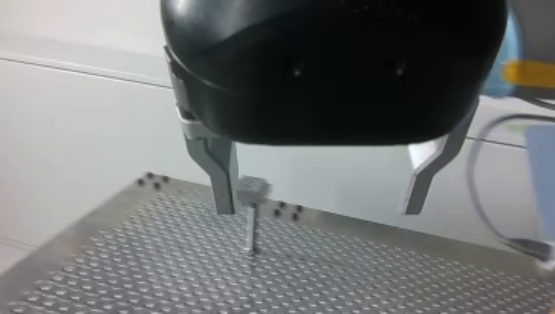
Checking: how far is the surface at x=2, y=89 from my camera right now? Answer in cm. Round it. It's roughly 144cm from the lens.
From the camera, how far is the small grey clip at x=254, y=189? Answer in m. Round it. About 0.55m.
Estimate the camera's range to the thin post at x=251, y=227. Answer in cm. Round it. About 61cm.
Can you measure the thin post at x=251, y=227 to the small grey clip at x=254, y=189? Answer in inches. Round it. Approximately 3in.
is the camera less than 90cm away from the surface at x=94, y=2 no
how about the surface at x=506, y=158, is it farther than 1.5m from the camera no
